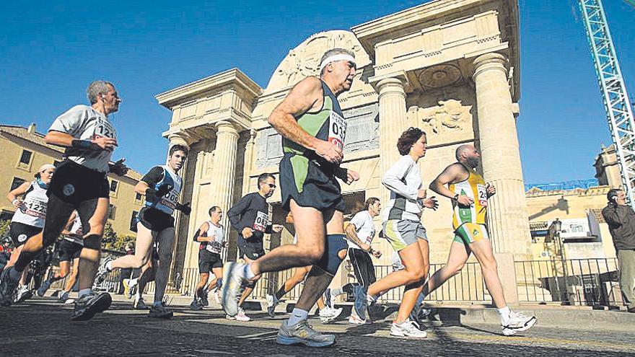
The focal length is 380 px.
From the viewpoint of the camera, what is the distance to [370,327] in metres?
4.68

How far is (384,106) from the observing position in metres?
13.5

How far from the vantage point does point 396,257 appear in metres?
6.64

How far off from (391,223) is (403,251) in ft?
1.13

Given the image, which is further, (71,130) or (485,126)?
(485,126)

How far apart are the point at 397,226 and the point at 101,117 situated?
3191 mm

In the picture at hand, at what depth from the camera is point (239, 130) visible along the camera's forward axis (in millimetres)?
17969

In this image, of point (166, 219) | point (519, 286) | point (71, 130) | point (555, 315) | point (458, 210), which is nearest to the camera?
point (71, 130)

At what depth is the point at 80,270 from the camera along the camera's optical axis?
11.1 feet

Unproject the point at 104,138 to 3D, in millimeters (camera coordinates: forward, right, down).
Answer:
(3725, -2093, -398)

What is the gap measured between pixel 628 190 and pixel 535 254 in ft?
73.2

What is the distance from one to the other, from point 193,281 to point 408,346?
14195 millimetres

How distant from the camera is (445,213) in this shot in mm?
12758

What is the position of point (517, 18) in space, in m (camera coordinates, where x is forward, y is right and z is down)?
(12.94, 6.83, -5.48)

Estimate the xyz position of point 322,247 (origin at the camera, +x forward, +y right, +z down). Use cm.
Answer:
(249, 3, 46)

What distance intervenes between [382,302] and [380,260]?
1.81 meters

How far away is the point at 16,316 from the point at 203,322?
1575 millimetres

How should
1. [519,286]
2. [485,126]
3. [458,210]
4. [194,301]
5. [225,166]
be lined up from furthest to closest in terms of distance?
[225,166] → [485,126] → [519,286] → [194,301] → [458,210]

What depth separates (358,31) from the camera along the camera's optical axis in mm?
14508

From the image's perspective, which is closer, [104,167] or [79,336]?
[79,336]

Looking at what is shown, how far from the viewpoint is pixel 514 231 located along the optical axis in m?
10.5

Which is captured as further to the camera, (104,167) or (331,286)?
(331,286)

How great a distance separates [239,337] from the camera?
8.54 feet
